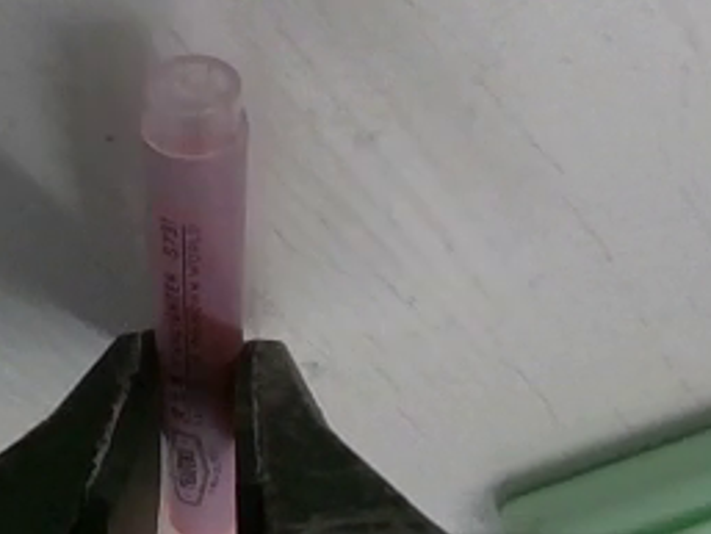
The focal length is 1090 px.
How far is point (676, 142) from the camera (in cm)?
14.5
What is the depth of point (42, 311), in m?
0.15
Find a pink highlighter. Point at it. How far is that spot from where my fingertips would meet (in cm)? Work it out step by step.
Where the fingertips would meet: pixel (202, 363), depth ~ 14.9 cm
Pink highlighter: pixel (192, 125), depth ~ 12.7 cm
Forward = object depth - fingertip depth = 12.7 - 14.9 = -2.2 cm
Right of the fingertips ~ 0.0 cm
Down from the fingertips ~ -3.0 cm
Straight-line distance = sqrt(forward**2 + right**2 + down**2) = sqrt((-2.2)**2 + 0.0**2 + (-3.0)**2) = 3.7 cm
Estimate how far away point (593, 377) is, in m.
0.17
